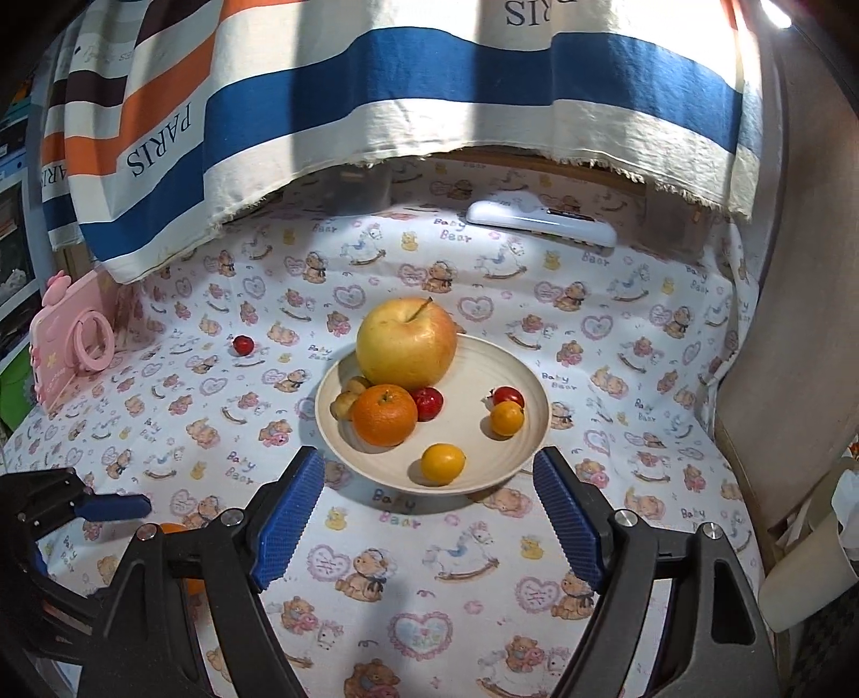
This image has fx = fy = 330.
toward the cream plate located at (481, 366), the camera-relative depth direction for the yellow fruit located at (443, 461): farther
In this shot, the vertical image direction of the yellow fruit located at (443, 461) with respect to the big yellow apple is down.
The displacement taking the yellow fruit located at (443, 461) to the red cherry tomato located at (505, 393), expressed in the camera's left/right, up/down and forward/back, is 5.6 centimetres to the right, 3.9 centimetres up and 6.7 centimetres forward.
